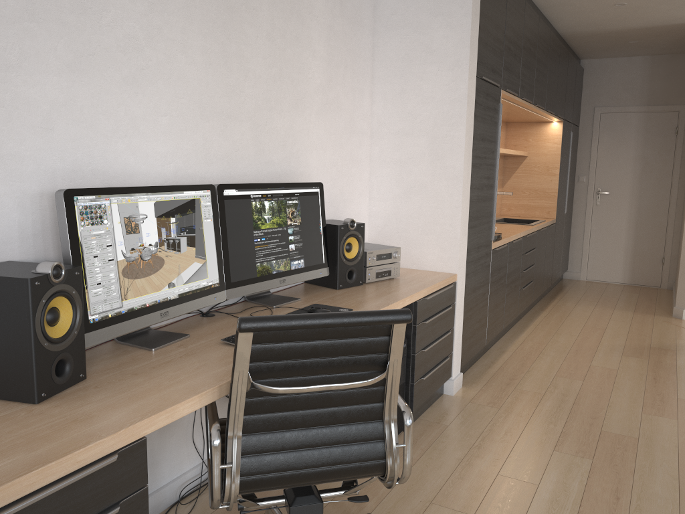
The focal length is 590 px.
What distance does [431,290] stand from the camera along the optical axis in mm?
3144

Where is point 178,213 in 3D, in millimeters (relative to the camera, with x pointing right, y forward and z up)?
(-585, 2112, 156)

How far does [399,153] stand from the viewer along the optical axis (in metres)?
3.59

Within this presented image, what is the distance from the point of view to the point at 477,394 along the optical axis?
143 inches

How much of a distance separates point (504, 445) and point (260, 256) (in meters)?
1.56

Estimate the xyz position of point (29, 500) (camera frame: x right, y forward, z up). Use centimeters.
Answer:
(-62, 117, -48)

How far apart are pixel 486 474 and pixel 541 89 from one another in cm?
360

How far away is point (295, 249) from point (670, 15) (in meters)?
4.35

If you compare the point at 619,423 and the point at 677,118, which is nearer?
the point at 619,423

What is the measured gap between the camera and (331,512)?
2.36 m

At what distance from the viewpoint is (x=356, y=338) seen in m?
1.61

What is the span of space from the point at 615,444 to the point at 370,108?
2304mm

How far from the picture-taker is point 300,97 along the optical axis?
2.95 meters

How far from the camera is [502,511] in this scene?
240 cm

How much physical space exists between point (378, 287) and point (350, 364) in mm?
1438

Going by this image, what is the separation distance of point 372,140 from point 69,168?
2.13m

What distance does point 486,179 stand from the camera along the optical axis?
12.7 ft

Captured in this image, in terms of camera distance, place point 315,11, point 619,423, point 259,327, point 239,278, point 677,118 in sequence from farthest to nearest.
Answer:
point 677,118
point 619,423
point 315,11
point 239,278
point 259,327

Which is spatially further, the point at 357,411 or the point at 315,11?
the point at 315,11

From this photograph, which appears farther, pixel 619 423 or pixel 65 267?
pixel 619 423

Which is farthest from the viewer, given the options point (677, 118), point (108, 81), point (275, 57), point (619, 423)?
point (677, 118)

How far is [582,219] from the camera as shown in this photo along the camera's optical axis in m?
7.42

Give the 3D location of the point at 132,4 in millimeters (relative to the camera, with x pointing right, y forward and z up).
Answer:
(-713, 2009, 855)
